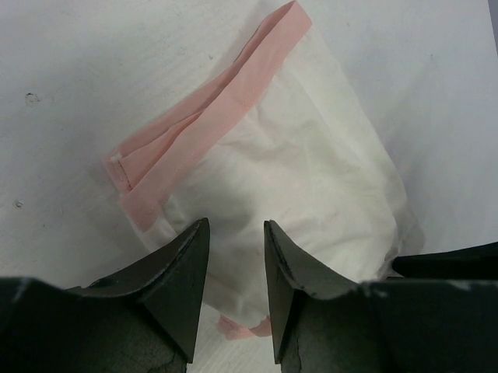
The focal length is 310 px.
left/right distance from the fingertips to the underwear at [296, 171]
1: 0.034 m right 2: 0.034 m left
1: 0.034 m right
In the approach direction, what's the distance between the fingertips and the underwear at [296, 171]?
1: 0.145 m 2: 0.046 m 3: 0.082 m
2: 0.046 m
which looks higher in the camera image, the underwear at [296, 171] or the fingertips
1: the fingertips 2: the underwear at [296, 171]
2: the underwear at [296, 171]
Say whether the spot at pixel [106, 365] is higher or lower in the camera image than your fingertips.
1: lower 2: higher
1: lower
